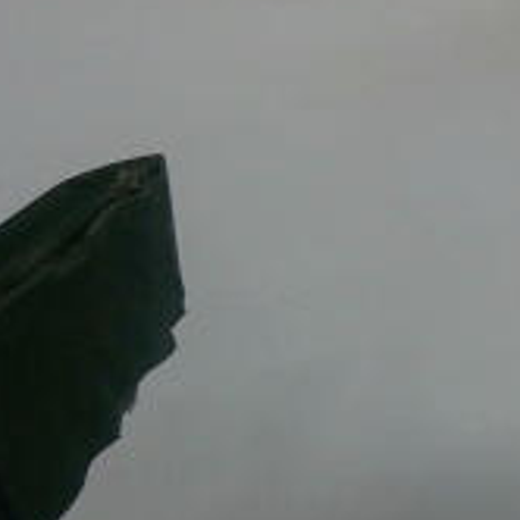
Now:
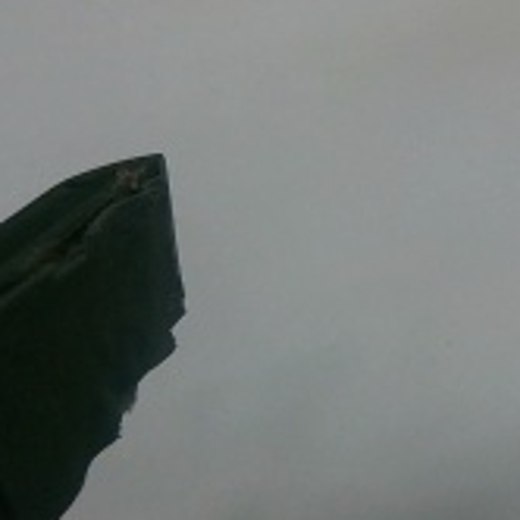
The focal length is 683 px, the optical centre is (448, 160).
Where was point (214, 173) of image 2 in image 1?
[239, 172]
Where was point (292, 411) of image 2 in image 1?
[318, 405]
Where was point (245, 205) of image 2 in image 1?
[270, 204]
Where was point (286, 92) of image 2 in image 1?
[309, 97]
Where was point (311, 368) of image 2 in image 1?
[336, 364]
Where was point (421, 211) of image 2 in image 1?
[441, 218]
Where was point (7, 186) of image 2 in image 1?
[35, 174]
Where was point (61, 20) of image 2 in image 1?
[85, 15]
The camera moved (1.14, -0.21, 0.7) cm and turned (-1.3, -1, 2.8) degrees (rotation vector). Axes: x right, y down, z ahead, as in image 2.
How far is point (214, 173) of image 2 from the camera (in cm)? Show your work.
Same point in image 1: (239, 172)
Lens distortion: small
Without the rotation = (239, 172) rotated by (1.3, 1, -2.8) degrees = (252, 166)
Shift in x = 252 - 214 = 38 px
Pixels from centre = 252 - 448 = -196 px
Depth = (focal length * move right - pixels from centre * move ahead) / shift = (683 * 1.14 - (-196) * 0.7) / 38 = (778.62 - (-137.2)) / 38 = 915.82 / 38 = 24.1 cm
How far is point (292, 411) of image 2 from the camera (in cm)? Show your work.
Same point in image 1: (318, 405)
Lens distortion: small
Without the rotation = (318, 405) rotated by (1.3, 1, -2.8) degrees = (343, 393)
Shift in x = 343 - 292 = 51 px
Pixels from centre = 343 - 448 = -105 px
Depth = (focal length * move right - pixels from centre * move ahead) / shift = (683 * 1.14 - (-105) * 0.7) / 51 = (778.62 - (-73.5)) / 51 = 852.12 / 51 = 16.7 cm
